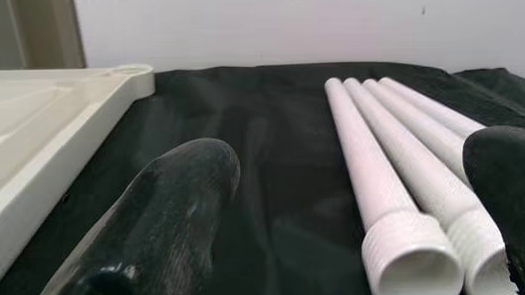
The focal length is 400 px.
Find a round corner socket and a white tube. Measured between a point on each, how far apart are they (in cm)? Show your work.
Round corner socket: at (422, 294), depth ≈ 20.3 cm
White tube: at (398, 281), depth ≈ 21.0 cm
Offset in the image plane ≈ 1.1 cm
Depth offset = 21.0 - 20.3 = 0.7 cm
Distance = sqrt(offset in the image plane^2 + depth offset^2) = sqrt(1.1^2 + 0.7^2) = 1.3 cm
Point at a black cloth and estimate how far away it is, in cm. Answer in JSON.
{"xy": [285, 291], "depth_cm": 21.7}
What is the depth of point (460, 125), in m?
0.375
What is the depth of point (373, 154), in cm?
31.0
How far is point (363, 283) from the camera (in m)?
0.224
